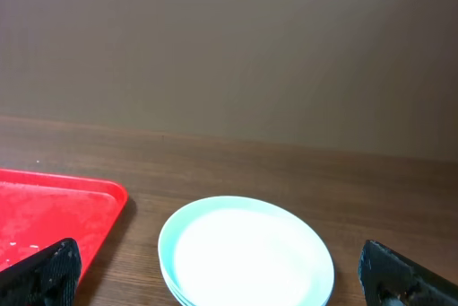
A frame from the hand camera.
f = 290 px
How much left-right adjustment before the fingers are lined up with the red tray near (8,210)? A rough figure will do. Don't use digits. left by two hundred seventy-one millimetres
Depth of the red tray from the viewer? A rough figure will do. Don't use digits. three hundred sixty-eight millimetres
